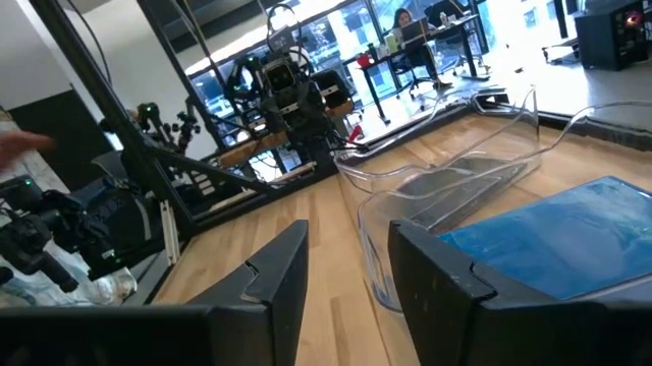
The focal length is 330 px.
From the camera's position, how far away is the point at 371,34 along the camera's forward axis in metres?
3.897

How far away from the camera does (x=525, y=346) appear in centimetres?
4.6

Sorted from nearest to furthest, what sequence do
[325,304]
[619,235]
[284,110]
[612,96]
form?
[619,235] → [325,304] → [284,110] → [612,96]

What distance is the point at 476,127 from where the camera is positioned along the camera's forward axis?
2.141 ft

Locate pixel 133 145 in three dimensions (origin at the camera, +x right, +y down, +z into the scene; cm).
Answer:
(-41.2, -8.3, 70.8)

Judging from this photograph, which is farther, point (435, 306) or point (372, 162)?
point (372, 162)

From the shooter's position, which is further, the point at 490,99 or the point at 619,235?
the point at 490,99

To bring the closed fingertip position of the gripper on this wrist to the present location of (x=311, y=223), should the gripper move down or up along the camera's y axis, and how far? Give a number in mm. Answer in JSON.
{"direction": "down", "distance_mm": 50}

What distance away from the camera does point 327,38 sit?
3.951 meters

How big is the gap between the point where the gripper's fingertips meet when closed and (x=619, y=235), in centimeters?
24.7

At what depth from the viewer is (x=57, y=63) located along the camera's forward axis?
2483mm

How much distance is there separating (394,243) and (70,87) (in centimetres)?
321.6

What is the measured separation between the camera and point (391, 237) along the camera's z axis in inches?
3.99

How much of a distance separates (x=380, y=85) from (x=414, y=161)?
12.101ft

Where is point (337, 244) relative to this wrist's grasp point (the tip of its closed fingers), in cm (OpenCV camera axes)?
(0.8, 7.0, 37.3)

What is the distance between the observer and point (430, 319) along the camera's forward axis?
76mm

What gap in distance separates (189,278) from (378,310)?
396mm

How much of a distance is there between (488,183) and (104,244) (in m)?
0.852

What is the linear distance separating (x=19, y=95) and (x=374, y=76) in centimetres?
335.2

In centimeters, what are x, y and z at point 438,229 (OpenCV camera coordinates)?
(14.2, 5.7, 41.3)

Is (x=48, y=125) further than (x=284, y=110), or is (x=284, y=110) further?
(x=48, y=125)

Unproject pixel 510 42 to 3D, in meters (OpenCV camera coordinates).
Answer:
(2.174, -1.664, 3.830)

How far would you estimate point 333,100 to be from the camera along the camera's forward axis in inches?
23.57

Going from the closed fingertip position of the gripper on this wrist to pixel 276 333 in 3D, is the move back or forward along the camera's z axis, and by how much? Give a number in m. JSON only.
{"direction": "back", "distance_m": 0.047}

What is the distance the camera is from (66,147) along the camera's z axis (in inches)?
96.87

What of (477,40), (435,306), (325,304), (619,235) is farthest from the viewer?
(477,40)

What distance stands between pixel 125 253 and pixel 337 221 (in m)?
0.612
